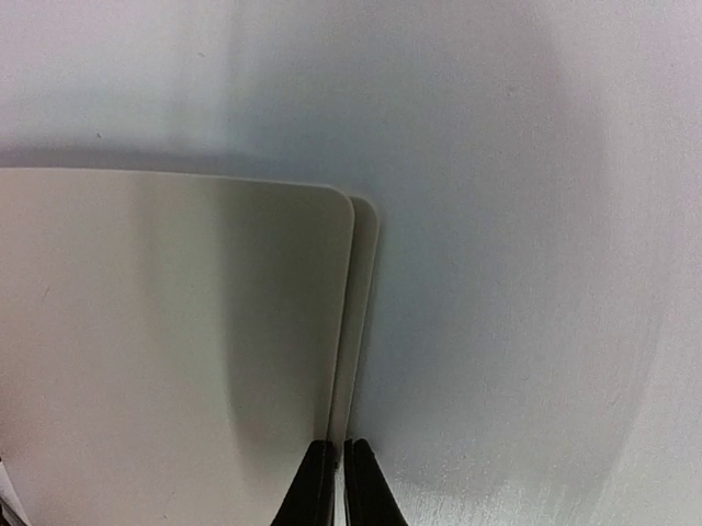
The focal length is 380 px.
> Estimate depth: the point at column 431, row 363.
8 centimetres
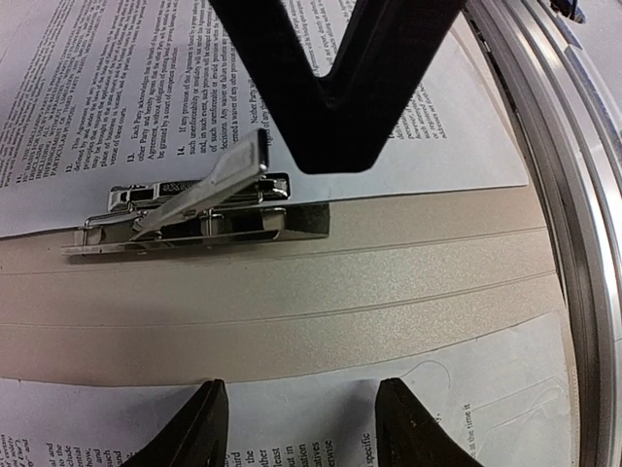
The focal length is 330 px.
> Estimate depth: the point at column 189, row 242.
11 centimetres
